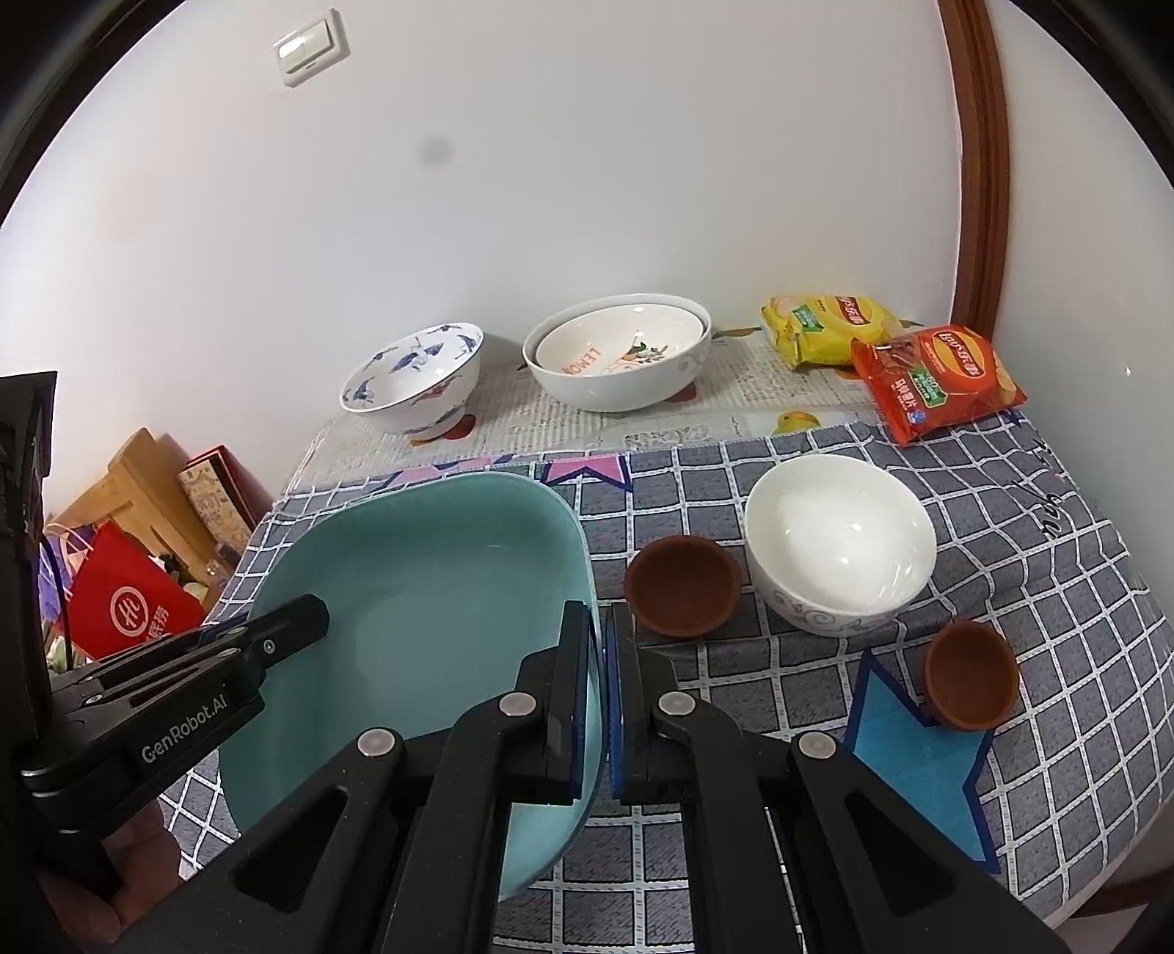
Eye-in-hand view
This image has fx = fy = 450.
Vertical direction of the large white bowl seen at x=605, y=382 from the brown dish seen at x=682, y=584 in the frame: up
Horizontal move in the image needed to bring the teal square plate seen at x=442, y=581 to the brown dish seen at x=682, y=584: right.
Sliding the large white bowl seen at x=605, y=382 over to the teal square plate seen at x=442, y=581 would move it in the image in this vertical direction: down.
